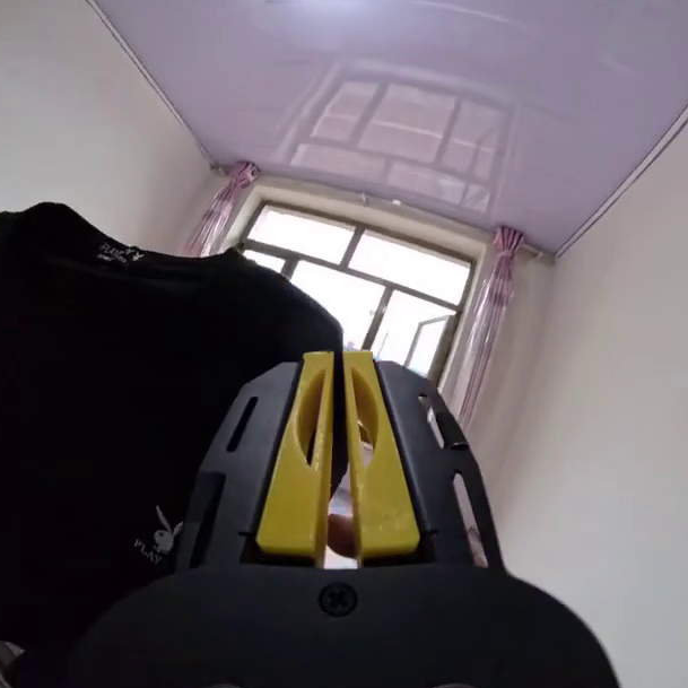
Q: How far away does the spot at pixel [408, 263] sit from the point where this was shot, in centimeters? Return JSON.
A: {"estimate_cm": 384}
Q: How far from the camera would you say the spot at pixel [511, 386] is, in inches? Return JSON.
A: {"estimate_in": 121}
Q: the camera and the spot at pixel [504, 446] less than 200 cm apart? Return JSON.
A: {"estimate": false}
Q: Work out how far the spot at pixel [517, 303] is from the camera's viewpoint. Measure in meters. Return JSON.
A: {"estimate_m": 3.18}
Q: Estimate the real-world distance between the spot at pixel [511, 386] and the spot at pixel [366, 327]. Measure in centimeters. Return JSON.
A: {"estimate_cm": 181}
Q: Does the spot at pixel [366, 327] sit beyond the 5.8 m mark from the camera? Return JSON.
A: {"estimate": false}
